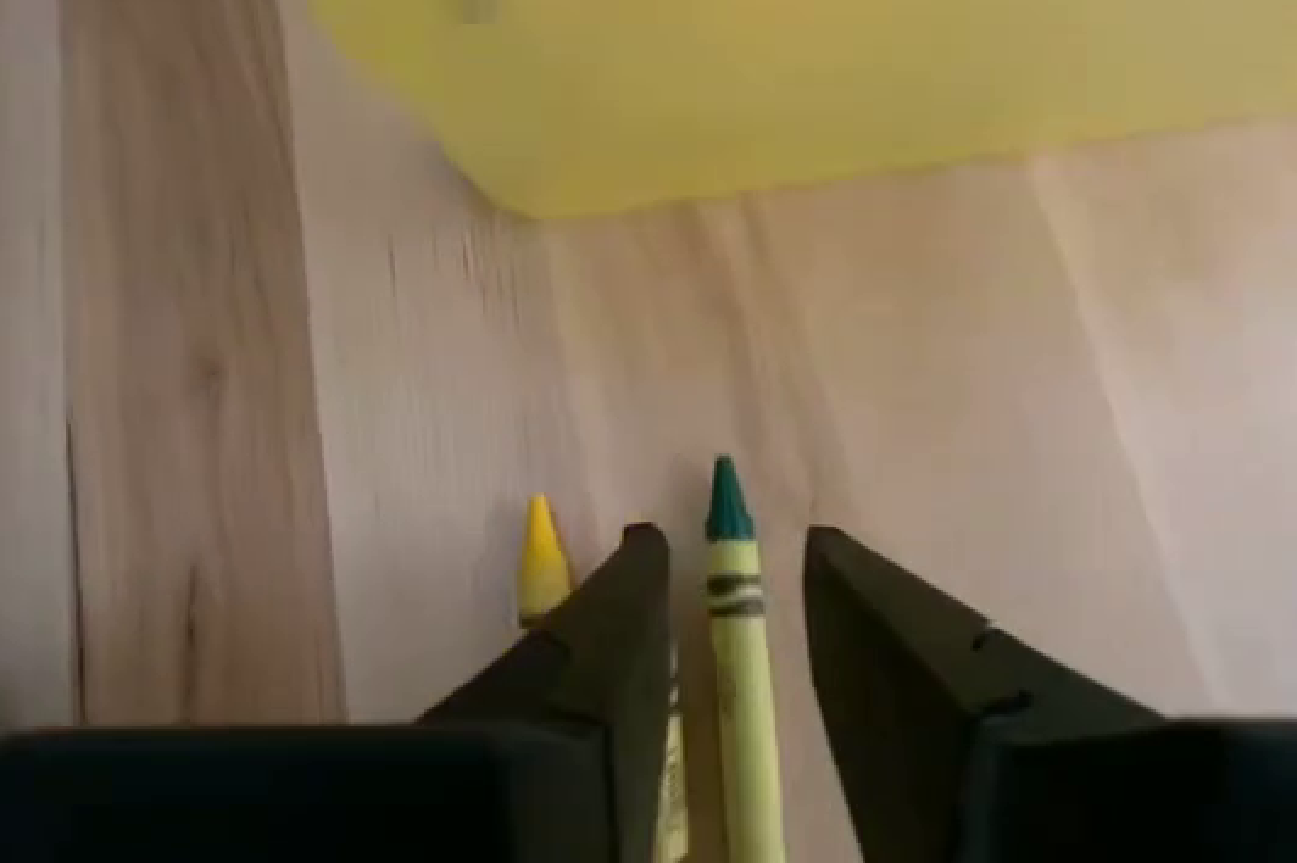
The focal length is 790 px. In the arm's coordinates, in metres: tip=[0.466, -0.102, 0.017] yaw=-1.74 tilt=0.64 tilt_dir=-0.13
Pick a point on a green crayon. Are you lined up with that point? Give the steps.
Green crayon: at (732, 625)
Where the gripper would land if lowered straight down: (745, 569)
Error right in the picture ≈ -0.002 m
Error up in the picture ≈ -0.008 m
Picture right, in the arm's axes = (cos(yaw), sin(yaw)) = (cos(-1.74), sin(-1.74)) = (-0.168, -0.986)
Picture up, in the arm's axes = (-sin(yaw), cos(yaw)) = (0.986, -0.168)
Move = error right × picture right + error up × picture up = -0.002 × (-0.168, -0.986) + (-0.008) × (0.986, -0.168) = (-0.008, 0.003) m
Target = tip + move = (0.466, -0.102) + (-0.008, 0.003) = (0.458, -0.099) m
Distance to move = √((-0.008)² + 0.003²) = 0.009 m
Lined up (within 0.02 m)? 0.009 < 0.02, so yes
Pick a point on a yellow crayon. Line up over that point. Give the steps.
Yellow crayon: at (542, 564)
Where the gripper would land if lowered straight down: (745, 569)
Error right in the picture ≈ -0.032 m
Error up in the picture ≈ 0.002 m
Picture right, in the arm's axes = (cos(yaw), sin(yaw)) = (cos(-1.74), sin(-1.74)) = (-0.168, -0.986)
Picture up, in the arm's axes = (-sin(yaw), cos(yaw)) = (0.986, -0.168)
Move = error right × picture right + error up × picture up = -0.032 × (-0.168, -0.986) + 0.002 × (0.986, -0.168) = (0.007, 0.031) m
Target = tip + move = (0.466, -0.102) + (0.007, 0.031) = (0.473, -0.071) m
Distance to move = √(0.007² + 0.031²) = 0.032 m
Lined up before the move (within 0.02 m)? 0.032 ≥ 0.02, so no
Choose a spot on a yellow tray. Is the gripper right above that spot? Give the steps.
Yellow tray: at (903, 71)
Where the gripper would land if lowered straight down: (745, 569)
Error right in the picture ≈ 0.023 m
Error up in the picture ≈ 0.069 m
Picture right, in the arm's axes = (cos(yaw), sin(yaw)) = (cos(-1.74), sin(-1.74)) = (-0.168, -0.986)
Picture up, in the arm's axes = (-sin(yaw), cos(yaw)) = (0.986, -0.168)
Move = error right × picture right + error up × picture up = 0.023 × (-0.168, -0.986) + 0.069 × (0.986, -0.168) = (0.064, -0.034) m
Target = tip + move = (0.466, -0.102) + (0.064, -0.034) = (0.530, -0.136) m
Distance to move = √(0.064² + (-0.034)²) = 0.072 m
Lined up (within 0.02 m)? 0.072 ≥ 0.02, so no
